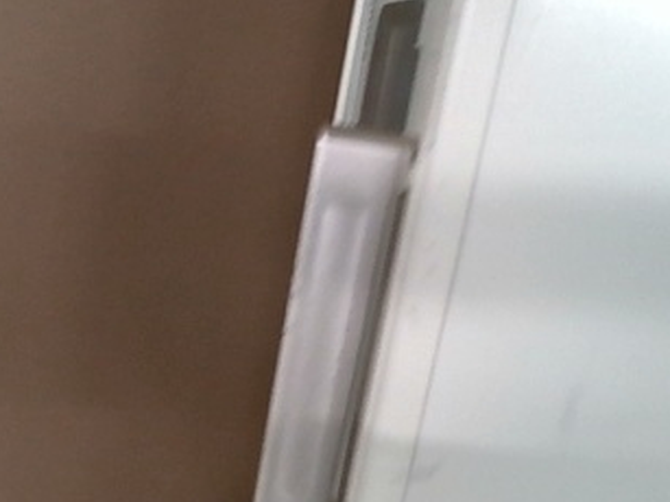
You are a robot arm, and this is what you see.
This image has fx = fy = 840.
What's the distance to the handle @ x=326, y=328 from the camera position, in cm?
Looks like 24.8 centimetres.
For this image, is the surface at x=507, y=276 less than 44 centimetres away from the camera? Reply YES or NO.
YES
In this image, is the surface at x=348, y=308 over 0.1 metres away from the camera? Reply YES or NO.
YES
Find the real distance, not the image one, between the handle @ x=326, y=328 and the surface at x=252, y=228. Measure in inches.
About 7.5 inches.
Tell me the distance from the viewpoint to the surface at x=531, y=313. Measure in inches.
The camera is 9.4 inches from the surface at x=531, y=313.
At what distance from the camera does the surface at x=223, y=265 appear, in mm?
I'd say 431 millimetres.
